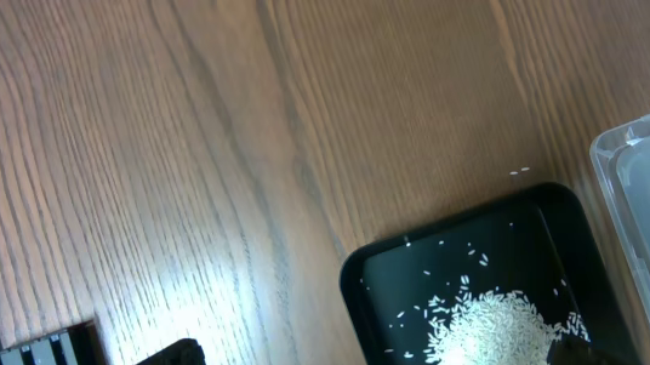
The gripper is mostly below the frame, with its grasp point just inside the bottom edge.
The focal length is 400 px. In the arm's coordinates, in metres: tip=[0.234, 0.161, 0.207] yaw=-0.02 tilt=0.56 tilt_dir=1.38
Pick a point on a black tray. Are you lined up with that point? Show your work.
Black tray: pixel (530, 231)
Spot straight below the gripper: (343, 287)
Offset right in the picture: about 0.152 m
Offset up in the picture: about 0.047 m
Picture right, in the arm's axes = (cos(yaw), sin(yaw)) = (cos(-0.02), sin(-0.02)) = (1.000, -0.020)
Picture up, in the arm's axes = (-sin(yaw), cos(yaw)) = (0.020, 1.000)
Move = offset right * picture right + offset up * picture up = 0.152 * (1.000, -0.020) + 0.047 * (0.020, 1.000) = (0.153, 0.044) m
Target = tip + move = (0.234, 0.161) + (0.153, 0.044) = (0.387, 0.205) m
Length of the move = sqrt(0.153^2 + 0.044^2) = 0.159 m
Lined up (within 0.02 m)? 0.159 >= 0.02, so no
